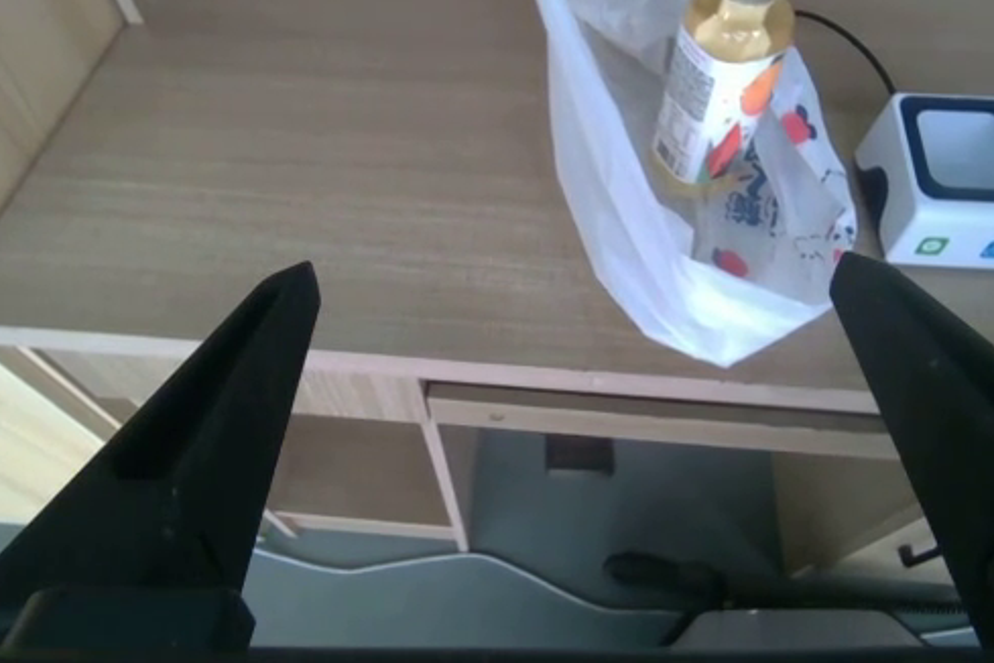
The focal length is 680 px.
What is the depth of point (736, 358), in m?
0.39
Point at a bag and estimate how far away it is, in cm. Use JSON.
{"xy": [720, 283], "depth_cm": 34.8}
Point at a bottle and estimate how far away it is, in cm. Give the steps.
Position in the image: (738, 23)
Opposite edges: (672, 47), (774, 83)
Size in the image = sqrt((774 - 672)**2 + (83 - 47)**2) = 108 px
Real size ~ 6.8 cm
Distance = focal length * real size / size in the image = 680 * 6.8 / 108 = 42.8 cm
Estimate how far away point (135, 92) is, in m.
0.56
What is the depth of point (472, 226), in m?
0.48
